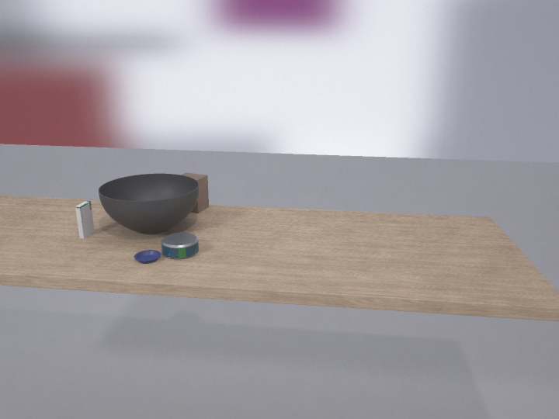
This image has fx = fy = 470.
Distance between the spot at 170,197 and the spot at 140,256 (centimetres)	29.2
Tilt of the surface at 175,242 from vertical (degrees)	88
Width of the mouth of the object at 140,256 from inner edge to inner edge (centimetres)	4.9
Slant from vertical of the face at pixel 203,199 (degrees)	0
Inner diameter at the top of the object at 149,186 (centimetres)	24.6
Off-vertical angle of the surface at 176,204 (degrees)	8
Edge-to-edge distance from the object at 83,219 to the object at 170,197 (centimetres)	2.6
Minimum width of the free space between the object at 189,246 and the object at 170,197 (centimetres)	4.2
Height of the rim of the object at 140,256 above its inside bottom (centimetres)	0.8
